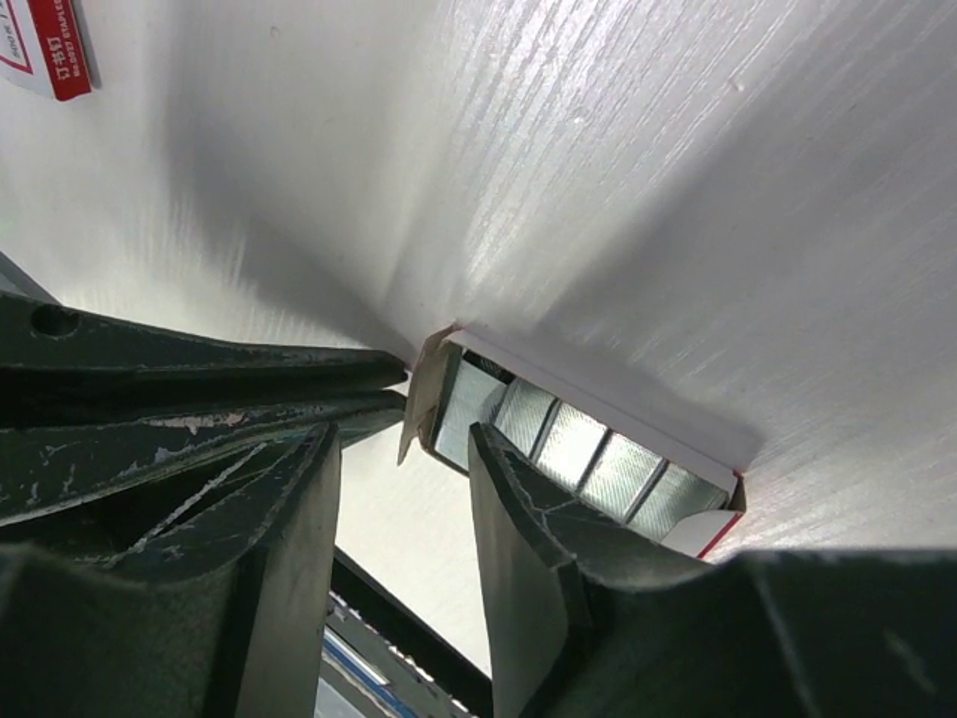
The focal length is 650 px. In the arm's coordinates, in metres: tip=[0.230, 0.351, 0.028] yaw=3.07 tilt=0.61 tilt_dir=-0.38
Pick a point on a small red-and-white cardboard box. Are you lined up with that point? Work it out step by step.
Small red-and-white cardboard box: pixel (23, 30)
Where the gripper would land if it went straight down: (438, 393)
Gap right in the image ≈ -0.118 m
Gap up in the image ≈ 0.068 m
Image right, in the arm's axes = (cos(yaw), sin(yaw)) = (cos(3.07), sin(3.07)) = (-0.997, 0.072)
Image up, in the arm's axes = (-sin(yaw), cos(yaw)) = (-0.072, -0.997)
Move = gap right × image right + gap up × image up = -0.118 × (-0.997, 0.072) + 0.068 × (-0.072, -0.997) = (0.113, -0.076) m
Target = tip + move = (0.230, 0.351) + (0.113, -0.076) = (0.343, 0.275) m
Distance to move = √(0.113² + (-0.076)²) = 0.136 m
Lined up (within 0.02 m)? 0.136 ≥ 0.02, so no
